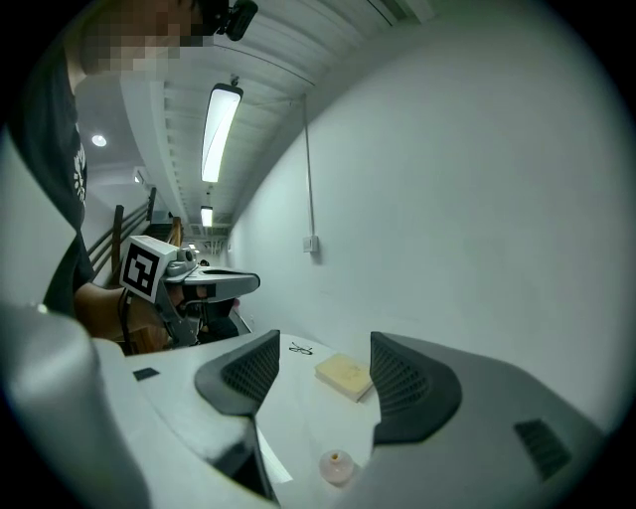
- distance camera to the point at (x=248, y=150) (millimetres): 1551
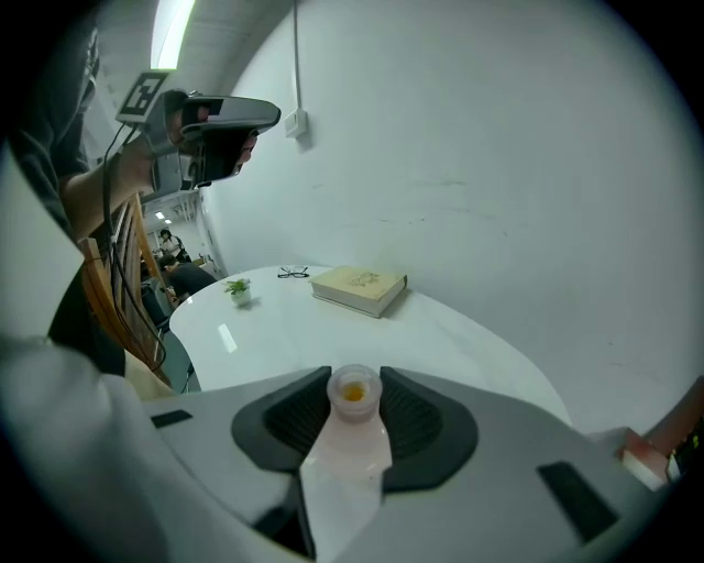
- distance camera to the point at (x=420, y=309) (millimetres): 363
